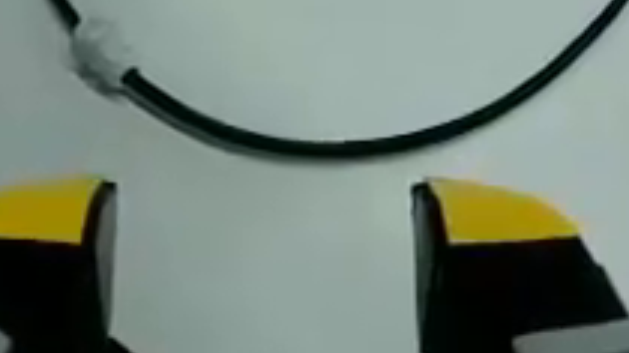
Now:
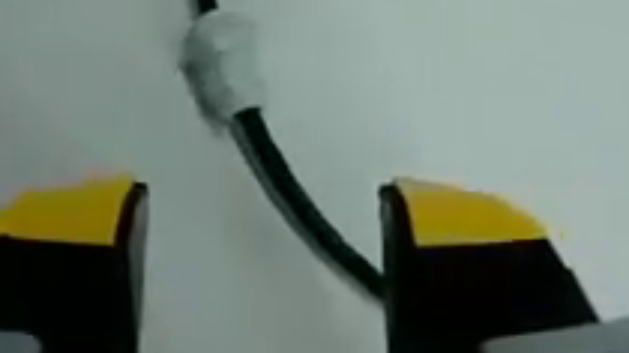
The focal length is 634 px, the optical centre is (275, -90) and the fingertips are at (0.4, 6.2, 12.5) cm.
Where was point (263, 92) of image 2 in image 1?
[133, 54]
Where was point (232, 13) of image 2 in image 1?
[95, 19]
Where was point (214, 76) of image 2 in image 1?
[98, 61]
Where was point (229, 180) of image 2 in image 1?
[143, 132]
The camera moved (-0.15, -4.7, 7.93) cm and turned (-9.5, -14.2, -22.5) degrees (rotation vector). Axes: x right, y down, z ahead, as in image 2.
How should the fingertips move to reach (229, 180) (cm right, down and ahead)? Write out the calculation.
Same point in image 1: (143, 132)
Lens distortion: noticeable, but triangulation still works here
Corrected for the turn = (143, 132) rotated by (9.5, 14.2, 22.5) degrees = (251, -16)
Parallax in y = -16 - 180 = -196 px
Pixels from centre = -16 - (-90) = 74 px
Depth = (focal length * move down - pixels from centre * move ahead) / parallax = (634 * (-4.7) - 74 * 7.93) / (-196) = (-2979.8 - 586.82) / (-196) = -3566.62 / (-196) = 18.2 cm
Right of the camera ~ -1.4 cm
Down from the camera ~ 8.3 cm
From the fingertips = (right, down, depth) - fingertips = (-1.4, 8.3, 18.2) - (0.4, 6.2, 12.5) = (-1.8, 2.1, 5.7) cm
Between the fingers? no
